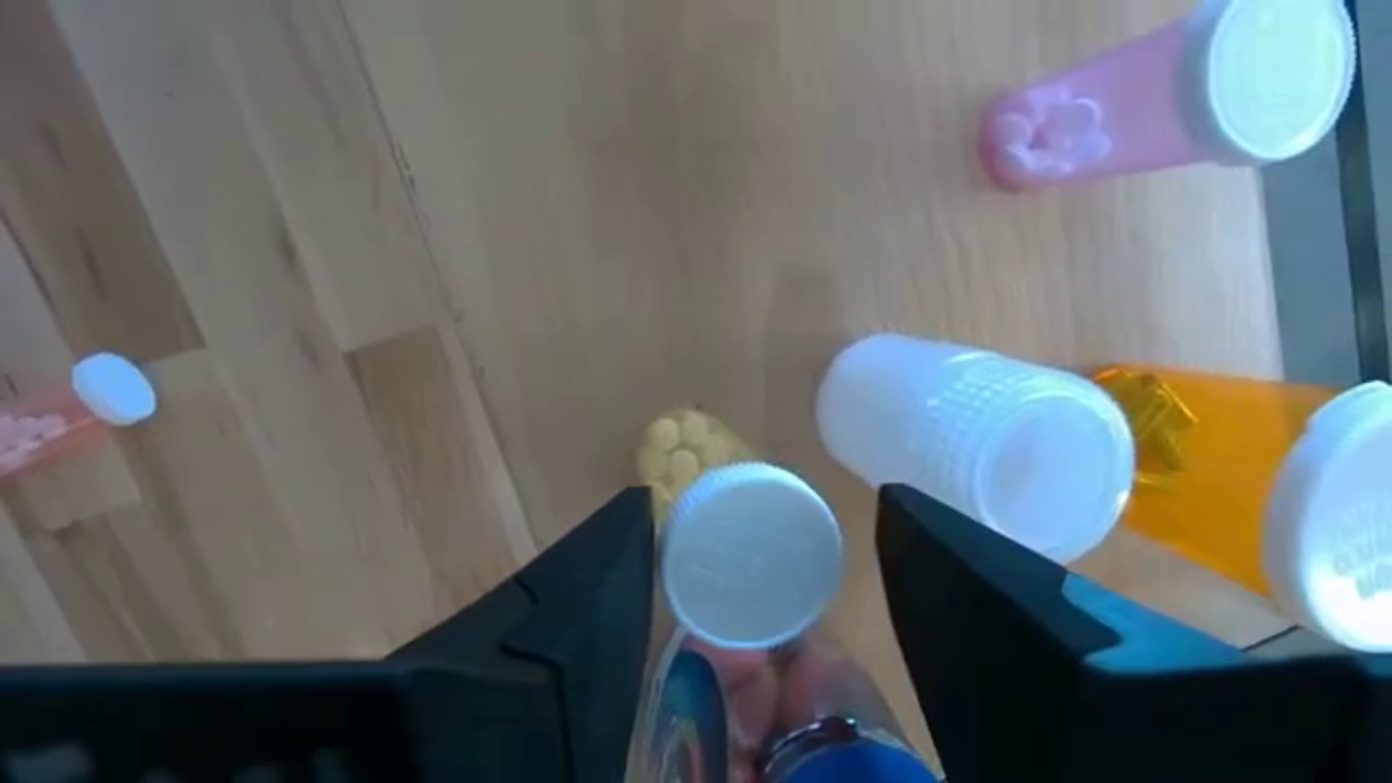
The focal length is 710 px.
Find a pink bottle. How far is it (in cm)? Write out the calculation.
Position in the image: (59, 420)
Endpoints: (55, 391), (83, 447)
Size in the image = √((83 − 55)² + (447 − 391)²) = 63 px
Physical size ≈ 2.3 cm
Depth = focal length × physical size ÷ size in the image = 710 × 2.3 ÷ 63 = 25.9 cm
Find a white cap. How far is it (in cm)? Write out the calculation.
Position in the image: (751, 536)
Endpoints: (752, 464), (752, 647)
Size in the image = 647 − 464 = 183 px
Physical size ≈ 2.5 cm
Depth = focal length × physical size ÷ size in the image = 710 × 2.5 ÷ 183 = 9.7 cm
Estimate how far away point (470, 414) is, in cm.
29.3
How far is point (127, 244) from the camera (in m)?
0.26
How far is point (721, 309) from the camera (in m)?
0.15
